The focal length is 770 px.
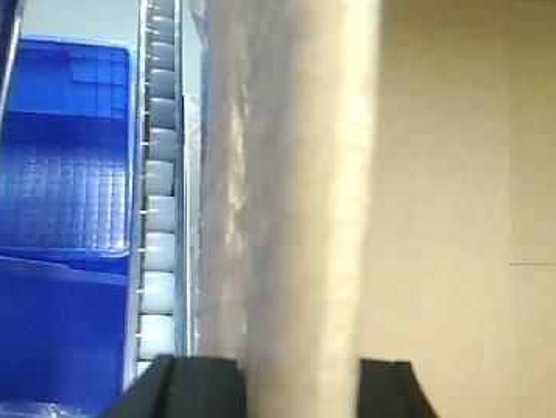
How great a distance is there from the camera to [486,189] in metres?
0.346

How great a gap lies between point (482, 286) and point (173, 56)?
1.625 ft

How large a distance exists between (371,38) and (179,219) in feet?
1.749

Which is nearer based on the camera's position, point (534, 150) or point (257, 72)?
point (257, 72)

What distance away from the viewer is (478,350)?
333 mm

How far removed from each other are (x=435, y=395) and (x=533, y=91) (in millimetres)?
147

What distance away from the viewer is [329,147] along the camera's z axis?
0.275ft

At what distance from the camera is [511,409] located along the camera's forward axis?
0.331 m

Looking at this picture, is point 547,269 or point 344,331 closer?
point 344,331

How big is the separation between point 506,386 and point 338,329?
0.275 meters

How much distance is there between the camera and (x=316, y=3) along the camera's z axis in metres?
0.088

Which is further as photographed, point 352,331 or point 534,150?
point 534,150

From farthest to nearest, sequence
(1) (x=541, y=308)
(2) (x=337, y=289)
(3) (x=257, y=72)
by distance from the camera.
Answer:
(1) (x=541, y=308), (3) (x=257, y=72), (2) (x=337, y=289)

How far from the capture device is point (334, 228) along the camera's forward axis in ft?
0.270

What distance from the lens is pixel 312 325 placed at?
84 millimetres

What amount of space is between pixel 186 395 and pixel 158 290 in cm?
46.0

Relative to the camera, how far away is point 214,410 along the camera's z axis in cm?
10.2

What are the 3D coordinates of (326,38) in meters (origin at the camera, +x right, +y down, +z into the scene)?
(0.005, -0.019, 0.086)

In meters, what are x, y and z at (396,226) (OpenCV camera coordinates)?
(0.051, 0.008, 0.334)

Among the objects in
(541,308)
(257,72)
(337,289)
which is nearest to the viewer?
(337,289)

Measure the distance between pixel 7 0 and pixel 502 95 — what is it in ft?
1.676

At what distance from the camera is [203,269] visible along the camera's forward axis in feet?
0.660

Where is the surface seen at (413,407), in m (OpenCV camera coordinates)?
(0.018, 0.027, 0.102)
